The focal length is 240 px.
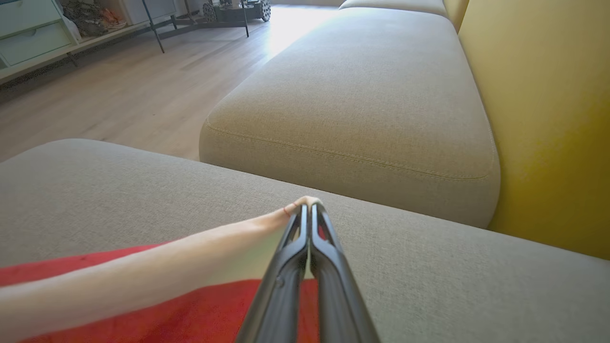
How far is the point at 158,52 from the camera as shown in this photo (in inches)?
73.49

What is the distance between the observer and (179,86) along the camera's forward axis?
54.47 inches

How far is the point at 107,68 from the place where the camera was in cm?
167.6

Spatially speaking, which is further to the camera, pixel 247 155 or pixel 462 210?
pixel 247 155

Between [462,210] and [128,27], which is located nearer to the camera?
[462,210]

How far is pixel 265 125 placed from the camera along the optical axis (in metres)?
0.453

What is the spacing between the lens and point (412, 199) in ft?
1.248

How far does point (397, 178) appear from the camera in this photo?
15.17 inches

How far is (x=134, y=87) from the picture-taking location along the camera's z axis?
4.621 feet

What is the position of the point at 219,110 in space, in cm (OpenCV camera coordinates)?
(-17.3, -12.2, 48.2)

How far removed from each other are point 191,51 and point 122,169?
1.872m

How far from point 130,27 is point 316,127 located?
2.276 m

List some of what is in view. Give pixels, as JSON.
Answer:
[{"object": "white band", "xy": [142, 277]}]

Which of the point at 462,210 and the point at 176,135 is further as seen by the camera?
the point at 176,135

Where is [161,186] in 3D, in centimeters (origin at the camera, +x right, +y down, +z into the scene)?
(-17.7, 2.0, 29.1)

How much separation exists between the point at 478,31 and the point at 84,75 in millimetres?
2288

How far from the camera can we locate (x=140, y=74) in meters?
1.554

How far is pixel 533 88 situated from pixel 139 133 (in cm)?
133.9
